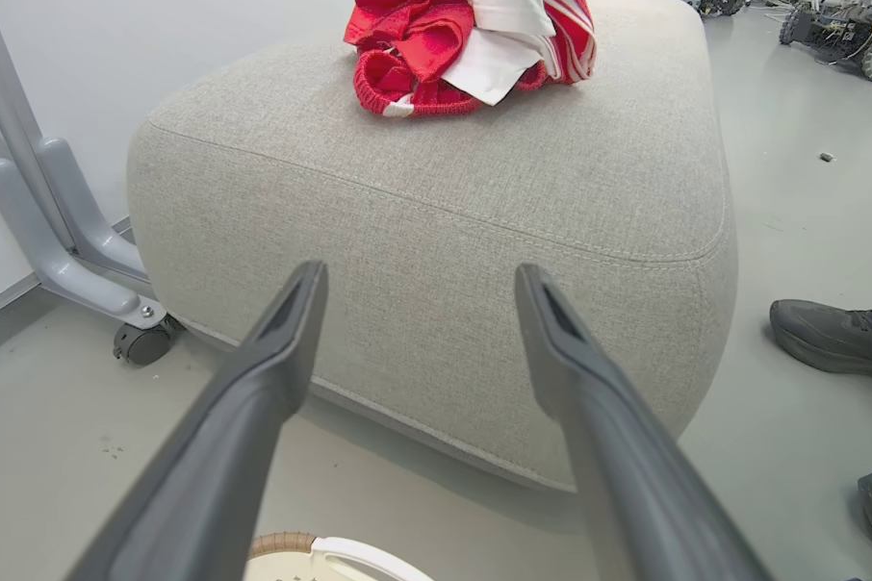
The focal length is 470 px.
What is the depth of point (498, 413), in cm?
36.6
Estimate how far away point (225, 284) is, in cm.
43.3
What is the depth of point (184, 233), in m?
0.427
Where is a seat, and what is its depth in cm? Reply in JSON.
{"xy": [464, 239], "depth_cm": 32.4}
